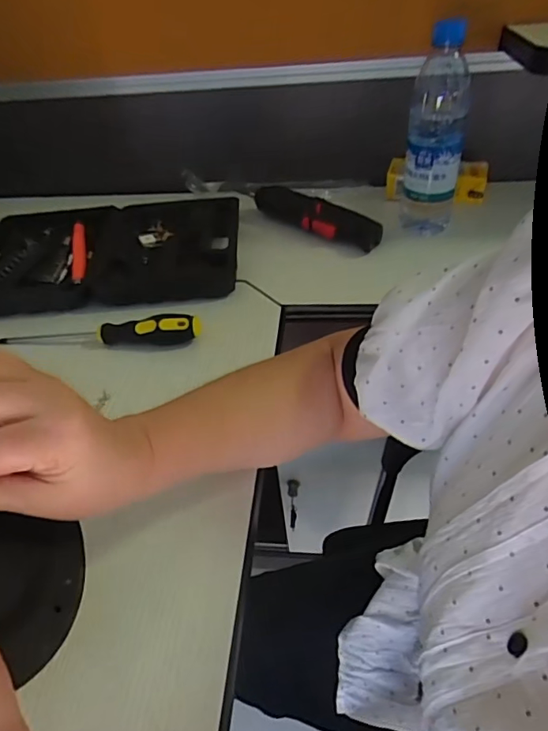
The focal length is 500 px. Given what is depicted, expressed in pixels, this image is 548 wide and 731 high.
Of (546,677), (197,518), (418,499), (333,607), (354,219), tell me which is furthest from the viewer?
(418,499)

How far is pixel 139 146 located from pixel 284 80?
0.243 m

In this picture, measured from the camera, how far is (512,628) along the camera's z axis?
0.250 m

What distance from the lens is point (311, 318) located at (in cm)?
56.0

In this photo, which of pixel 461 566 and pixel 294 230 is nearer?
pixel 461 566

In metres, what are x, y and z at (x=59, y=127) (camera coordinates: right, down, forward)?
(-0.318, -0.354, 0.740)

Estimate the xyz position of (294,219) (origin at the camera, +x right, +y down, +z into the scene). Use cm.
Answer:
(2.7, -19.7, 66.9)

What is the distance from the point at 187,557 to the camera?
0.358 meters

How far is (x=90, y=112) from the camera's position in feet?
2.366

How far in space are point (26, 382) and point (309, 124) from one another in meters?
0.618

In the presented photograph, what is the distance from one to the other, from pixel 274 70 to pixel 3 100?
40.0 centimetres

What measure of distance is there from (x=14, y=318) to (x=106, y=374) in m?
0.158

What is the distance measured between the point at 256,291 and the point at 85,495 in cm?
36.6

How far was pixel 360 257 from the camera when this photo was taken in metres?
0.608

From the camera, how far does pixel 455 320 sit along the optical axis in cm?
32.4

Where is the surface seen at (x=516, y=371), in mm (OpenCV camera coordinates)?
(135, 3, 278)

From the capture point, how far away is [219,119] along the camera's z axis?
28.33 inches

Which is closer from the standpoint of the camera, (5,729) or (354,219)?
(5,729)

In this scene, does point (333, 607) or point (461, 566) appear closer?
point (461, 566)

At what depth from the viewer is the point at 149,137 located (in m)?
0.749

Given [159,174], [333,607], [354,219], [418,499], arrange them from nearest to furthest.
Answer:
1. [333,607]
2. [354,219]
3. [418,499]
4. [159,174]

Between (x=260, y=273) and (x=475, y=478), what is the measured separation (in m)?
0.382

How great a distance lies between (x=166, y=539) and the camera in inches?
14.38
